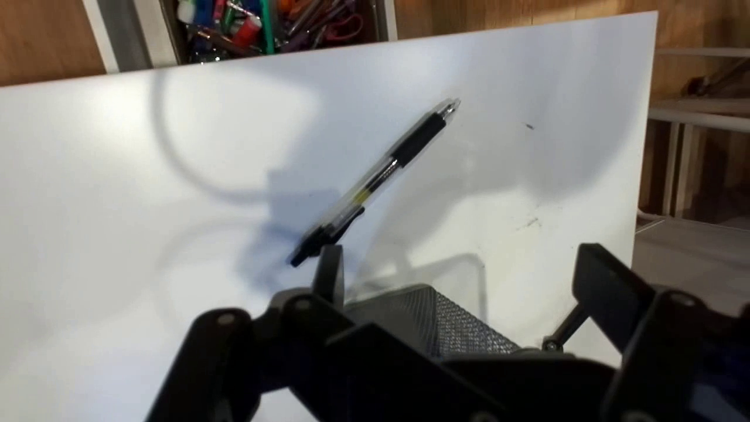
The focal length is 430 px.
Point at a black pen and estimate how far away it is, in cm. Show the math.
Position in the image: (324, 235)
Endpoints: (292, 265), (459, 101)
Size in pixels = √((459 − 292)² + (265 − 101)²) = 234 px
Physical size ≈ 14.5 cm
Depth = focal length × physical size ÷ size in pixels = 430 × 14.5 ÷ 234 = 26.6 cm
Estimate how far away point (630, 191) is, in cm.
33.7
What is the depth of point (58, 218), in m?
0.219
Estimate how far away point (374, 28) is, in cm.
54.8
